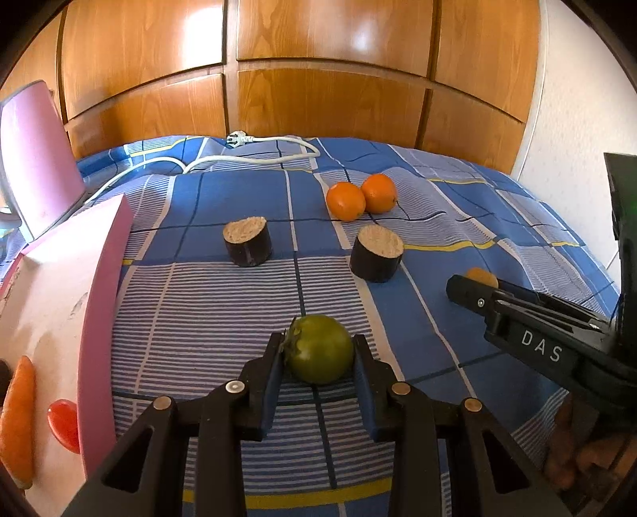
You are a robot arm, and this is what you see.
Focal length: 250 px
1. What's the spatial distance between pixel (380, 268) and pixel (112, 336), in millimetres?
roughly 179 mm
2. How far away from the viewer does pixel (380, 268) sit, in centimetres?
Somewhere near 15.4 cm.
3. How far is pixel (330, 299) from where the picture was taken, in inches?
It's 5.9 in away.
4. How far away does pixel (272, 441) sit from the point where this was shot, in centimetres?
About 8.7 cm from the camera.
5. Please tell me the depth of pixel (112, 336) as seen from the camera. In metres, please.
Close to 0.110 m.
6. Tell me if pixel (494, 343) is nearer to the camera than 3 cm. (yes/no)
no
